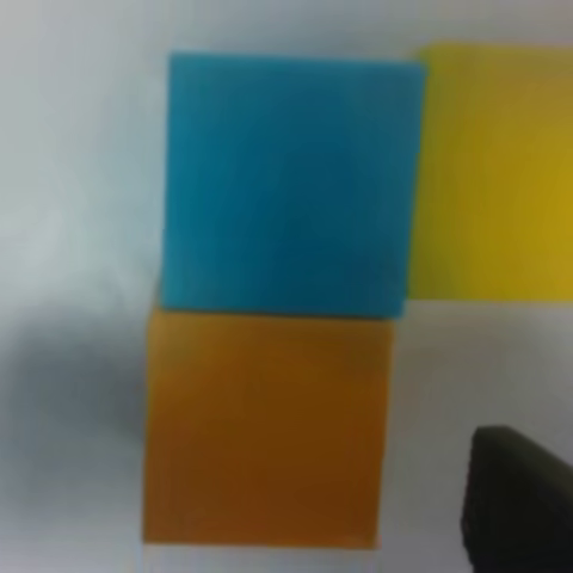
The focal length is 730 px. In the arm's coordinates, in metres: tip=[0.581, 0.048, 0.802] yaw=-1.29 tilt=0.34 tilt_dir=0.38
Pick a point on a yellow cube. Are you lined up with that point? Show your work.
Yellow cube: at (494, 172)
Going straight down, the gripper lands at: (208, 468)
Offset right in the picture ≈ 0.049 m
Offset up in the picture ≈ 0.049 m
Picture right, in the arm's axes = (cos(yaw), sin(yaw)) = (cos(-1.29), sin(-1.29)) = (0.277, -0.961)
Picture up, in the arm's axes = (-sin(yaw), cos(yaw)) = (0.961, 0.277)
Move = offset right × picture right + offset up × picture up = 0.049 × (0.277, -0.961) + 0.049 × (0.961, 0.277) = (0.061, -0.034) m
New position = tip + move = (0.581, 0.048) + (0.061, -0.034) = (0.642, 0.014) m
Distance to move = √(0.061² + (-0.034)²) = 0.070 m
Lined up (within 0.02 m)? 0.070 ≥ 0.02, so no
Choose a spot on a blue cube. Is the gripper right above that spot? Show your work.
Blue cube: at (288, 185)
Going straight down, the gripper lands at: (208, 468)
Offset right in the picture ≈ 0.012 m
Offset up in the picture ≈ 0.046 m
Picture right, in the arm's axes = (cos(yaw), sin(yaw)) = (cos(-1.29), sin(-1.29)) = (0.277, -0.961)
Picture up, in the arm's axes = (-sin(yaw), cos(yaw)) = (0.961, 0.277)
Move = offset right × picture right + offset up × picture up = 0.012 × (0.277, -0.961) + 0.046 × (0.961, 0.277) = (0.048, 0.001) m
New position = tip + move = (0.581, 0.048) + (0.048, 0.001) = (0.629, 0.049) m
Distance to move = √(0.048² + 0.001²) = 0.048 m
Lined up (within 0.02 m)? 0.048 ≥ 0.02, so no
